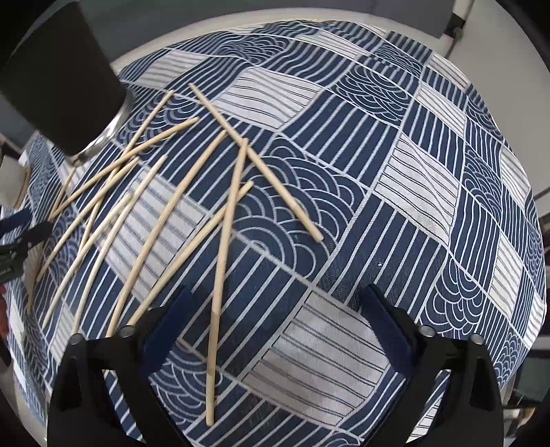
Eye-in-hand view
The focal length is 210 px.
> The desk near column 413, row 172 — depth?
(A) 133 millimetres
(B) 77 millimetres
A
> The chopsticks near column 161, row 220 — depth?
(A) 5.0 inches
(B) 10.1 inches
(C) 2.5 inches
A
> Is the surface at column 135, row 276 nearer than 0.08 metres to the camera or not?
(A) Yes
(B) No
B
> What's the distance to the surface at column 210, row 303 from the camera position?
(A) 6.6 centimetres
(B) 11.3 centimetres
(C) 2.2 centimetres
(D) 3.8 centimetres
B
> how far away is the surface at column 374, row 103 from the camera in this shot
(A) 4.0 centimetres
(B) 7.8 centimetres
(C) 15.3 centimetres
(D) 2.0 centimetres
C
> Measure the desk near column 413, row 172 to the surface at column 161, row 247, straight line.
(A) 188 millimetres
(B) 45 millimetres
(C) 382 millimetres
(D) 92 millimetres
A
